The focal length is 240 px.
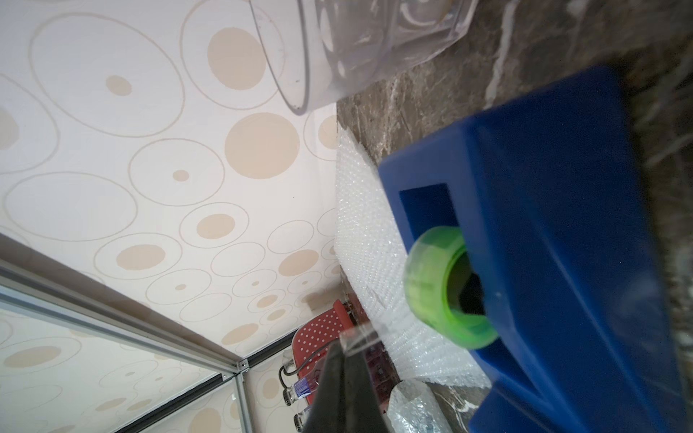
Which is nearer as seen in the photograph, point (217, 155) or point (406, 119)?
point (406, 119)

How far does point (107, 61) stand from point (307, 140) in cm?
22.1

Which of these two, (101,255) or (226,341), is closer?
(101,255)

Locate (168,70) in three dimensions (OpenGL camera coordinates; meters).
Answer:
(-0.175, 0.133, -0.239)

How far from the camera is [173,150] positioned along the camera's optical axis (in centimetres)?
29.2

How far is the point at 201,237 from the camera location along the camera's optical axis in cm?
40.6

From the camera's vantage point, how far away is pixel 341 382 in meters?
0.074

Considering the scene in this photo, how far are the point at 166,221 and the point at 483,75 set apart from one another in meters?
0.410

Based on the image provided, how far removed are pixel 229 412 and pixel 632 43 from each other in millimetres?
1110

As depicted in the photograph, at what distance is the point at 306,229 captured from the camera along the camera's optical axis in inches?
21.07

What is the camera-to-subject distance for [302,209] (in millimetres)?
483

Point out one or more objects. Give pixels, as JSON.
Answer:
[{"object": "clear plastic cup", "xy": [357, 44]}, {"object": "blue tape dispenser", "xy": [543, 262]}, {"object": "green tape roll", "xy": [438, 285]}, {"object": "clear tape strip", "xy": [360, 337]}]

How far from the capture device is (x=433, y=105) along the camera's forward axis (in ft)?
0.518

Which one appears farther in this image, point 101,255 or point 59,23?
point 101,255

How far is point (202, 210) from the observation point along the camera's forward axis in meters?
0.371

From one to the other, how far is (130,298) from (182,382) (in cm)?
51.8

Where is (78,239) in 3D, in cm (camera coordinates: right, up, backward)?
(-33.9, -2.9, -30.7)

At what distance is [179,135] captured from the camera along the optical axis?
0.931 ft
